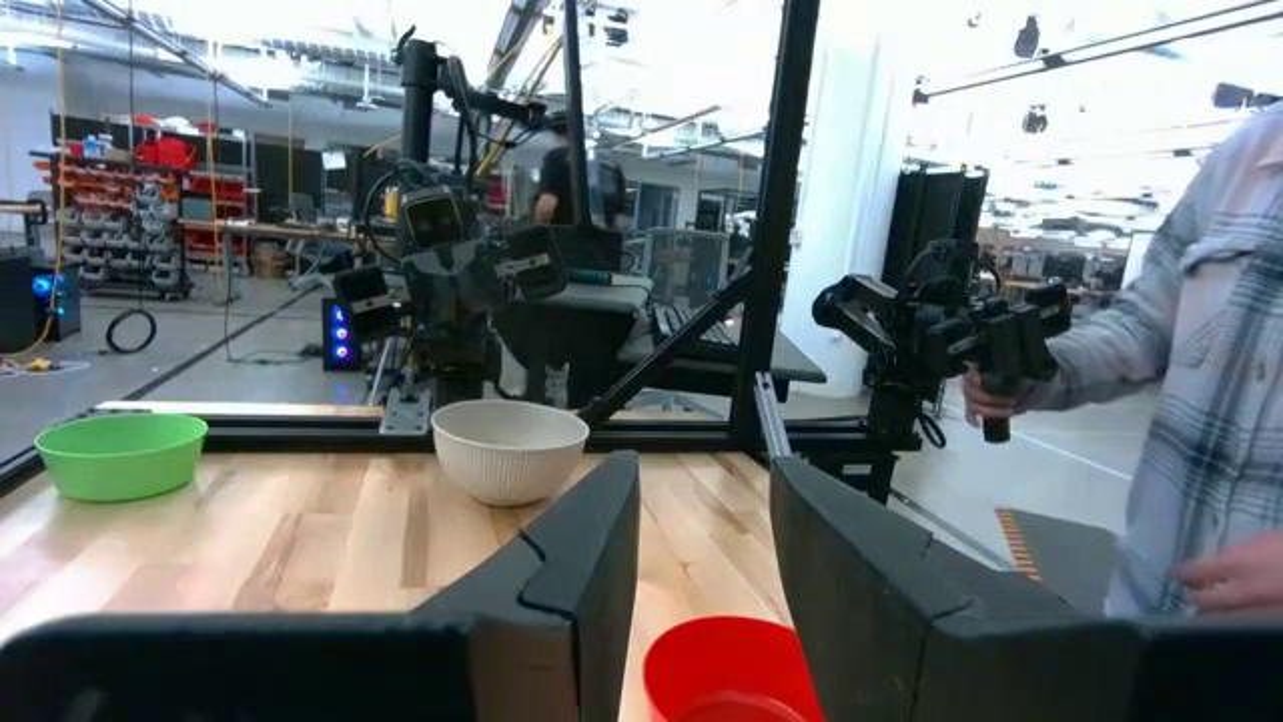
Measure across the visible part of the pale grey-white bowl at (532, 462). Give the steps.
Real span ~ 13.2 cm
Edge pixels: (438, 452), (582, 452)
Span in pixels = 582 - 438 = 144 px
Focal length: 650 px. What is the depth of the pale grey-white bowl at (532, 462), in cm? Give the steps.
Depth = focal length * real span / span in pixels = 650 * 13.2 / 144 = 59.6 cm
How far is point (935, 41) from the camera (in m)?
4.105
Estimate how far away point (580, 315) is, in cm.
115.1
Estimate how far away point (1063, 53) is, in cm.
372.9
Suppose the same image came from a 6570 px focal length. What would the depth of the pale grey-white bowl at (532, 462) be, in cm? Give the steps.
Depth = focal length * real span / span in pixels = 6570 * 13.2 / 144 = 602.2 cm
